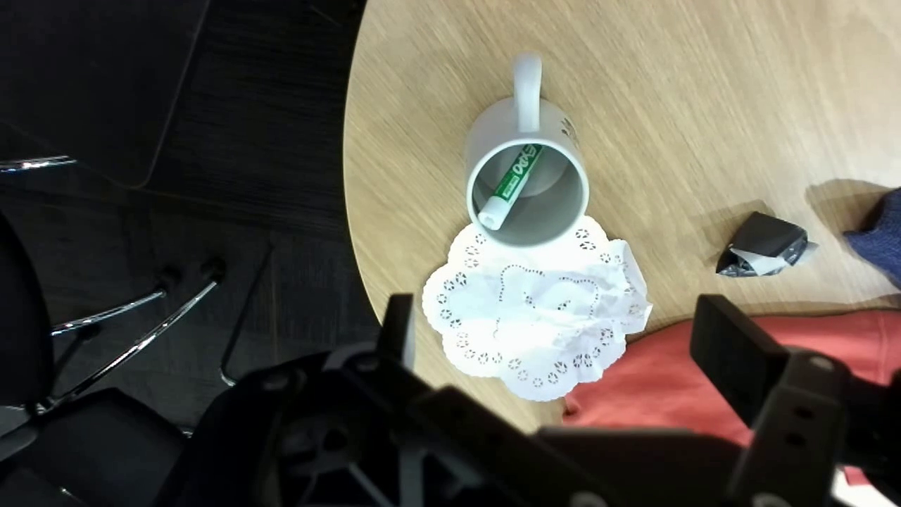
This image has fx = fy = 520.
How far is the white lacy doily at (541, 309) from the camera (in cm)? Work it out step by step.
Physical size ≈ 22.1 cm
Opposite edges: (427, 318), (648, 302)
Size in pixels = √((648 − 427)² + (318 − 302)²) = 222 px
Distance = focal length × physical size / size in pixels = 520 × 22.1 / 222 = 51.8 cm
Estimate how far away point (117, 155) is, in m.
0.397
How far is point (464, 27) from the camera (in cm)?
40.8
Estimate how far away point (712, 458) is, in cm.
8.9
